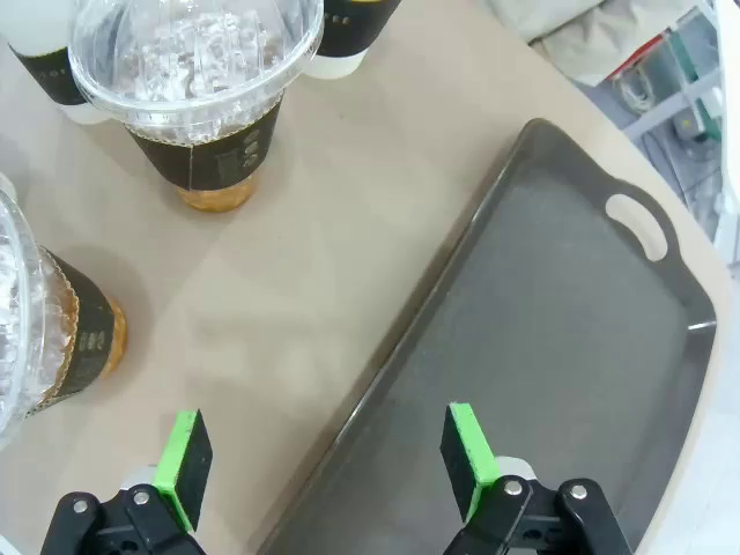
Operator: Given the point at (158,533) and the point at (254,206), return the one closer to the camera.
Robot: Out of the point at (158,533) and the point at (254,206), closest to the camera is the point at (158,533).
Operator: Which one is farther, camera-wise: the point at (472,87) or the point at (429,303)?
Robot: Between the point at (472,87) and the point at (429,303), the more distant from the lens is the point at (472,87).
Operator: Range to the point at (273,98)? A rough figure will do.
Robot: In this image, the depth of the point at (273,98) is roughly 143 millimeters.
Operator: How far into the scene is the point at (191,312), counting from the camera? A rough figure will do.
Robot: Relative to the camera, the point at (191,312) sits at a depth of 231 millimeters.
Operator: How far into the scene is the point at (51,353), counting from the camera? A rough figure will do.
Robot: The estimated depth of the point at (51,353) from the camera is 112 millimeters.
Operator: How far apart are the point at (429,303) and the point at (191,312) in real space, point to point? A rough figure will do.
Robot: Between the point at (429,303) and the point at (191,312), the distance is 145 millimeters.
